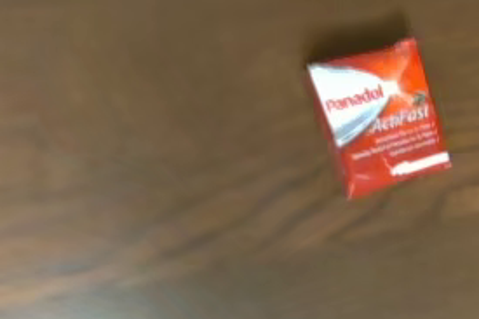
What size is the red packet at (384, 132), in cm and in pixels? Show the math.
Actual span ≈ 8.1 cm
Edges: (361, 54), (398, 180)
Span in the image = √((398 − 361)² + (180 − 54)²) = 131 px
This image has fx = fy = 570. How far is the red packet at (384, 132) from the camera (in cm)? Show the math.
Depth = focal length × actual span / span in the image = 570 × 8.1 / 131 = 35.2 cm
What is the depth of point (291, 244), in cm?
37.9
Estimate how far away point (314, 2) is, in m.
0.387
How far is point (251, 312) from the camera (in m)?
0.375
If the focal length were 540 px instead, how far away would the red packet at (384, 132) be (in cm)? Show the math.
Depth = focal length × actual span / span in the image = 540 × 8.1 / 131 = 33.4 cm
